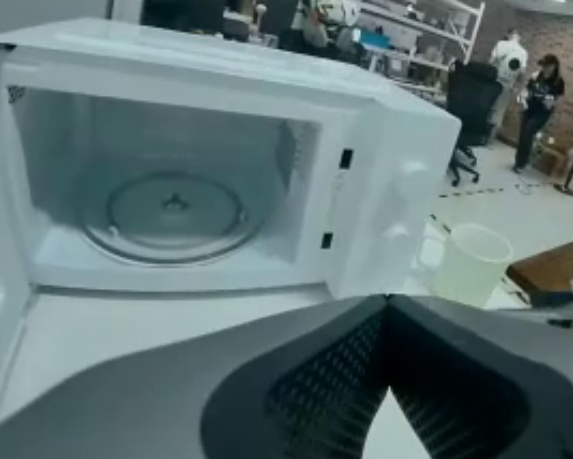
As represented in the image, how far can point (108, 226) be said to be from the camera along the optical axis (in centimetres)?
40.8

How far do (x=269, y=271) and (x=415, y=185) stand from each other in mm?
196

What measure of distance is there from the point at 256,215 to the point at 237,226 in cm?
3.9

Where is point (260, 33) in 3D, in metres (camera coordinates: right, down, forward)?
(-0.299, -1.581, 2.433)

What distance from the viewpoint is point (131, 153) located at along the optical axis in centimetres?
53.5

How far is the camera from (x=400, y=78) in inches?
125.49

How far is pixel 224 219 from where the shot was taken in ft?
1.514

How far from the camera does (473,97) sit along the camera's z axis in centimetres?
264.4

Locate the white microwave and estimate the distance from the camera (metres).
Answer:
[353,159], 0.328 metres

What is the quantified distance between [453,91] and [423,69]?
109.6 centimetres

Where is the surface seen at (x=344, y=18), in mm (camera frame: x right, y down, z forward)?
(255, -1117, 1479)

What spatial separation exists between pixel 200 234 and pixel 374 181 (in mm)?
231

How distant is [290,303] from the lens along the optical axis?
16.35 inches

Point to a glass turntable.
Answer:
[172, 213]

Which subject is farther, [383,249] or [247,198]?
[247,198]

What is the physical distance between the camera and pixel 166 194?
19.12 inches

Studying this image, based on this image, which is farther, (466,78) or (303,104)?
(466,78)

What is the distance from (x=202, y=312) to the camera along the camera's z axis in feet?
1.281
